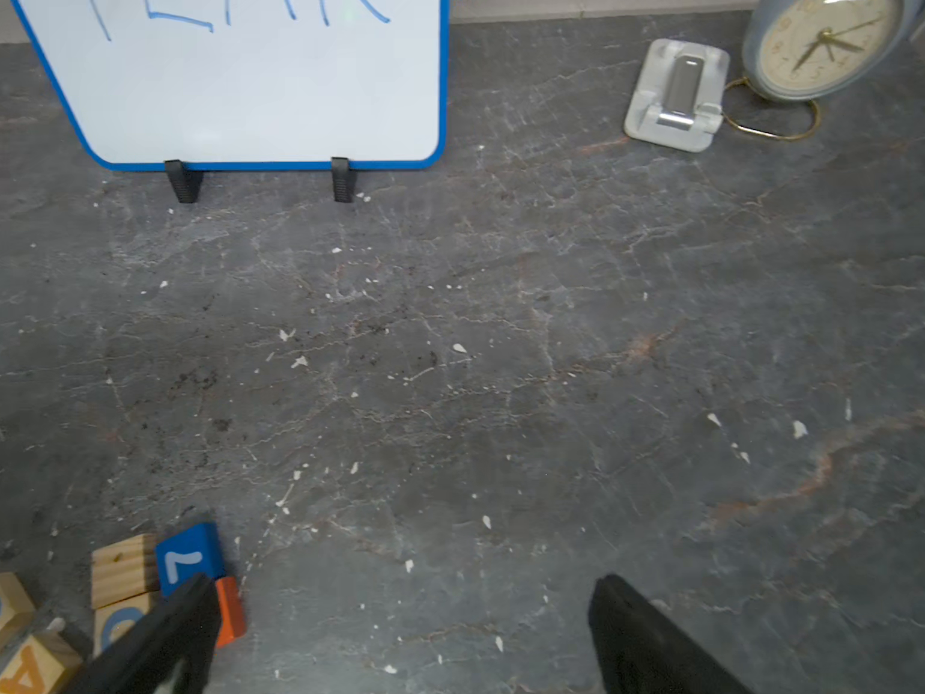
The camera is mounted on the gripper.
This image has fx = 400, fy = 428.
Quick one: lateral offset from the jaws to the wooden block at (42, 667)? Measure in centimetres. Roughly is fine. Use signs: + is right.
-20

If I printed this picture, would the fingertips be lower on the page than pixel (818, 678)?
no

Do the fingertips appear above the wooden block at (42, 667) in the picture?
yes

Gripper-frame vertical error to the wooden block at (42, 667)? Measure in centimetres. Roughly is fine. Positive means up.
-14

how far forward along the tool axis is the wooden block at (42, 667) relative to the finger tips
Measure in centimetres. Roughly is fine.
6

